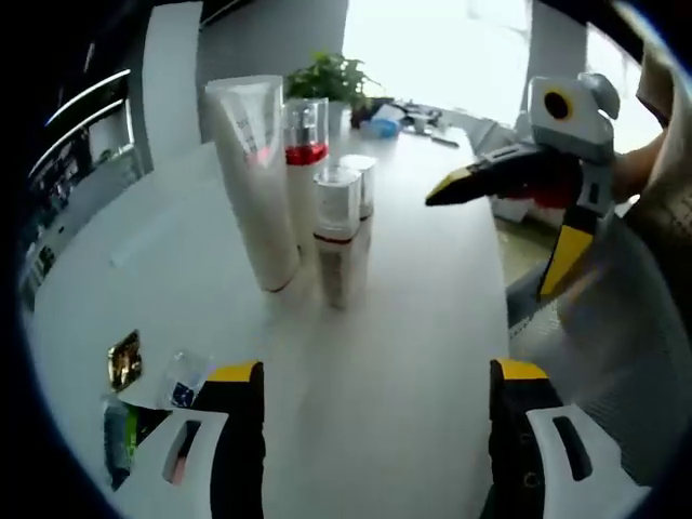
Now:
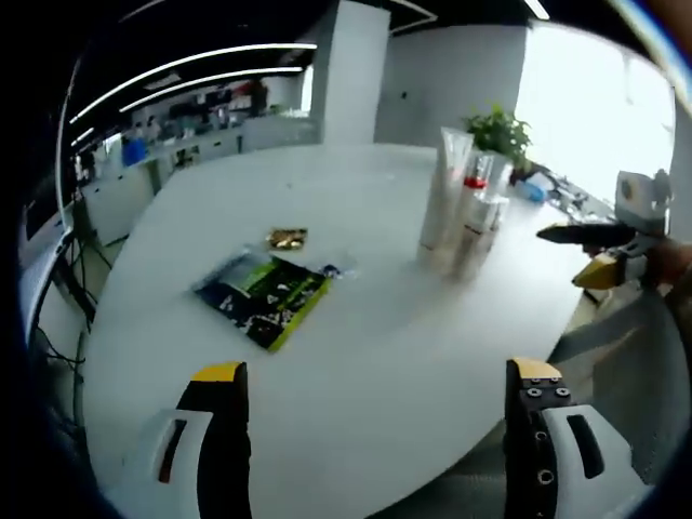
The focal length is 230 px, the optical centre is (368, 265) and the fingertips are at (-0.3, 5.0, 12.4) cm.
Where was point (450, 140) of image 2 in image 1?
[230, 102]
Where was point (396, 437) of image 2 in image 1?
out of view
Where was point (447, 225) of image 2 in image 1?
[287, 246]
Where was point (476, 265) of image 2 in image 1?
[359, 279]
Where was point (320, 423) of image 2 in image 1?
out of view
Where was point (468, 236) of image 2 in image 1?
[330, 250]
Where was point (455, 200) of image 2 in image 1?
[282, 197]
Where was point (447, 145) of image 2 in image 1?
[228, 114]
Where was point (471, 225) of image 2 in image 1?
[327, 233]
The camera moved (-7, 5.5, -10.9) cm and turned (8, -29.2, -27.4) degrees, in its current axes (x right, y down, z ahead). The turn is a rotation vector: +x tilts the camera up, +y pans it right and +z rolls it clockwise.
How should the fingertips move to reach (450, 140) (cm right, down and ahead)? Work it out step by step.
Match in image 1: (230, 102)
Lens distortion: too large to triangulate
Depth by eye ≈ 21.1 cm
Right of the camera ≈ 8.9 cm
Down from the camera ≈ -13.7 cm
Offset = (right, down, depth) − fingertips = (8.9, -13.7, 21.1) − (-0.3, 5.0, 12.4) = (9.2, -18.7, 8.7) cm
Is that point where the fingertips would close? no
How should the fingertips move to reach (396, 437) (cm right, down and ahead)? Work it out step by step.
Match in image 1: out of view, so can't triangulate
Depth by eye ≈ 14.3 cm
Right of the camera ≈ 2.2 cm
Down from the camera ≈ 13.5 cm
Offset = (right, down, depth) − fingertips = (2.2, 13.5, 14.3) − (-0.3, 5.0, 12.4) = (2.5, 8.5, 1.9) cm
Is that point where the fingertips would close? no
